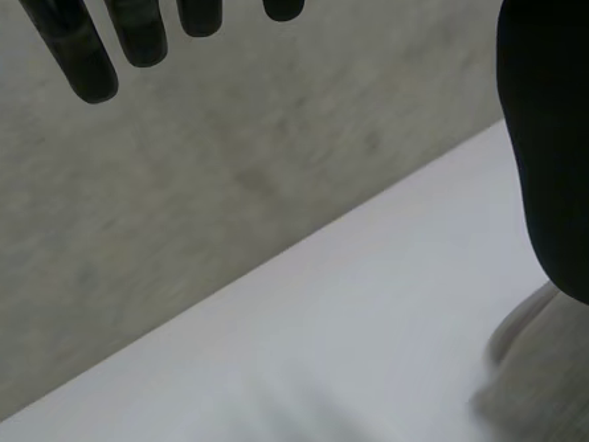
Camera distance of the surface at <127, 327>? approximately 64.5 cm
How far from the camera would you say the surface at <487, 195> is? approximately 54.8 cm
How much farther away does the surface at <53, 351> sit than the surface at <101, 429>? approximately 15.3 cm
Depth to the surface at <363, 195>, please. approximately 74.4 cm
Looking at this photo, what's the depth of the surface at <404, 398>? approximately 31.6 cm
